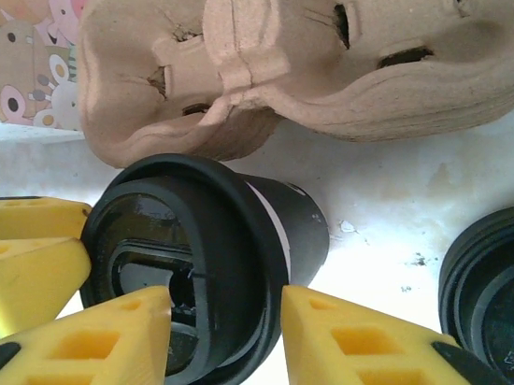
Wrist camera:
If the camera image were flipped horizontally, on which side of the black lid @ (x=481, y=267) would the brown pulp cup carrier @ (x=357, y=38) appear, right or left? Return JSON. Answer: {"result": "right"}
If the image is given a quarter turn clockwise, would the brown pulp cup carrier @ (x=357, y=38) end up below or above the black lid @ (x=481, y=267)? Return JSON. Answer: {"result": "above"}
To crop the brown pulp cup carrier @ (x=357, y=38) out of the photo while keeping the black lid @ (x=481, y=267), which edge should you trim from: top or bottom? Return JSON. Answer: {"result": "top"}
